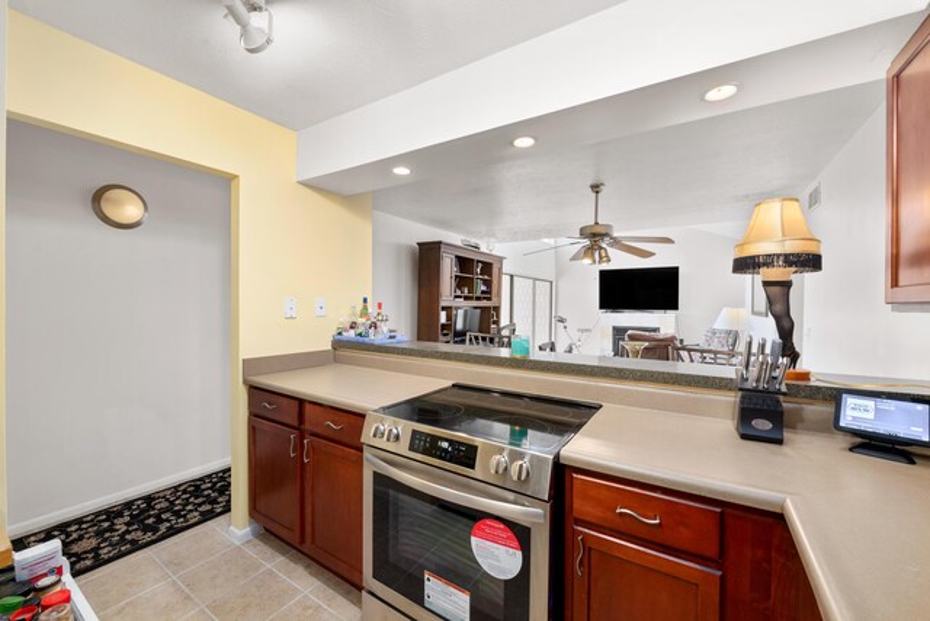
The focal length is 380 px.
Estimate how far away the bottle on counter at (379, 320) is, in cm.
266.0
